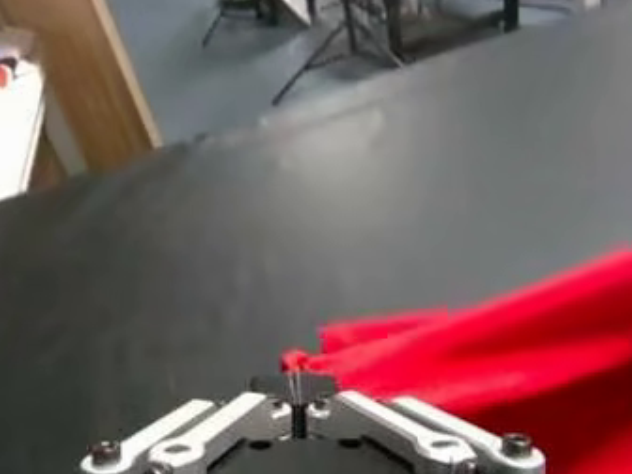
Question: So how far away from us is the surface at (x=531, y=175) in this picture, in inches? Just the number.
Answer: 17.4

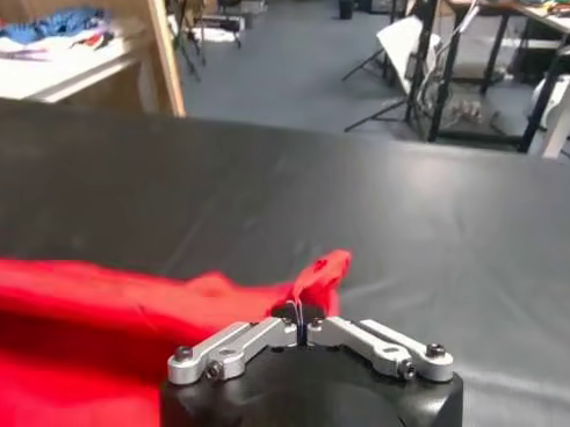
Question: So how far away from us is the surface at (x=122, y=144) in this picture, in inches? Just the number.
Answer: 21.6

